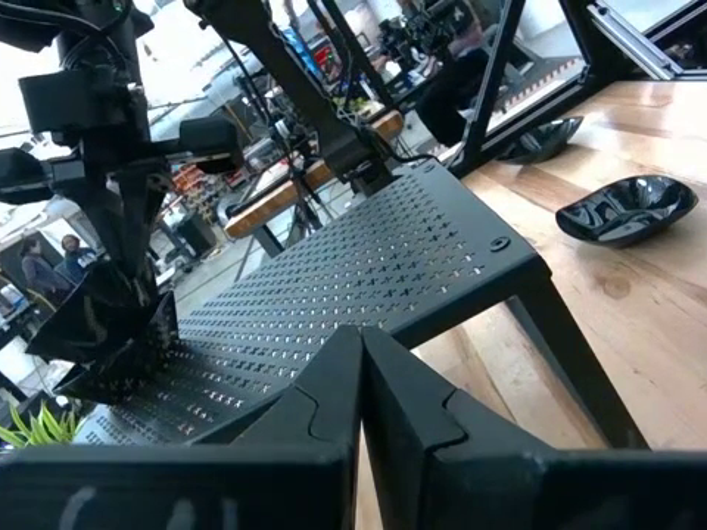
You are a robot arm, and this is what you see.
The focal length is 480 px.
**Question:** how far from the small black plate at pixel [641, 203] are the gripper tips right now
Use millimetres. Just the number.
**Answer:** 360

